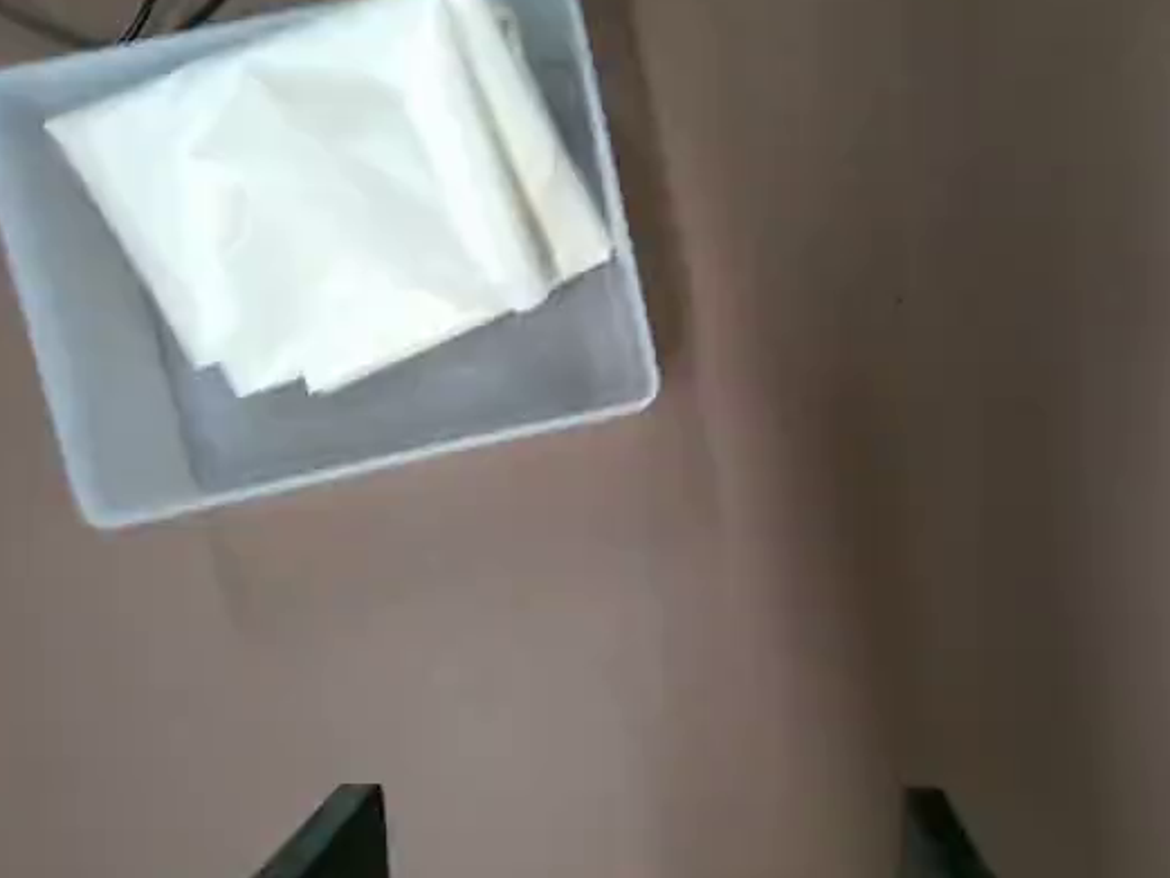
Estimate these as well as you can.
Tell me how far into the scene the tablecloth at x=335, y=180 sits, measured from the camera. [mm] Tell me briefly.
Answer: From the viewpoint of this photo, the tablecloth at x=335, y=180 is 483 mm away.
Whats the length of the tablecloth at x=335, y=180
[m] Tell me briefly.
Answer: Tip to tip, the tablecloth at x=335, y=180 measures about 0.255 m.
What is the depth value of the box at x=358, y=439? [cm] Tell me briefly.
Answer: The box at x=358, y=439 sits 57.2 cm from the camera.
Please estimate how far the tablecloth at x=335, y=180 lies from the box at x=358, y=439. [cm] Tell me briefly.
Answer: Going straight from the tablecloth at x=335, y=180 to the box at x=358, y=439 covers 16.4 cm.
